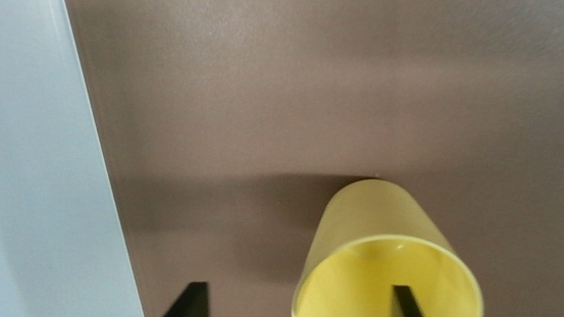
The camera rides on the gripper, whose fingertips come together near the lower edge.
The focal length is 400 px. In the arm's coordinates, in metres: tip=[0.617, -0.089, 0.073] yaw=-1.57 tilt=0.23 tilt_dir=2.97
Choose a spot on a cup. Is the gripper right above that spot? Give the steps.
Cup: at (343, 312)
Going straight down, the gripper lands at: (299, 313)
Offset right in the picture: about 0.019 m
Offset up in the picture: about -0.022 m
Picture right, in the arm's axes = (cos(yaw), sin(yaw)) = (cos(-1.57), sin(-1.57)) = (0.001, -1.000)
Picture up, in the arm's axes = (-sin(yaw), cos(yaw)) = (1.000, 0.001)
Move = offset right * picture right + offset up * picture up = 0.019 * (0.001, -1.000) + (-0.022) * (1.000, 0.001) = (-0.022, -0.019) m
New position = tip + move = (0.617, -0.089) + (-0.022, -0.019) = (0.595, -0.108) m
Length of the move = sqrt((-0.022)^2 + (-0.019)^2) = 0.029 m
Lined up (within 0.02 m)? 0.029 >= 0.02, so no
